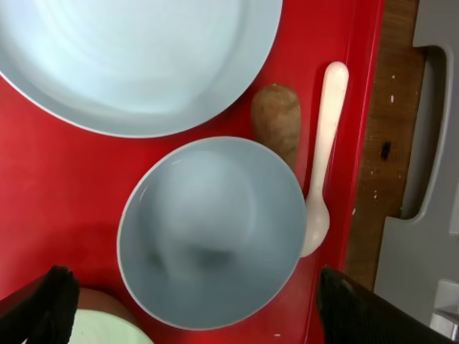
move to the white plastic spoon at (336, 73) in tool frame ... right: 10.6 cm, up: 3.8 cm, forward: 17.4 cm
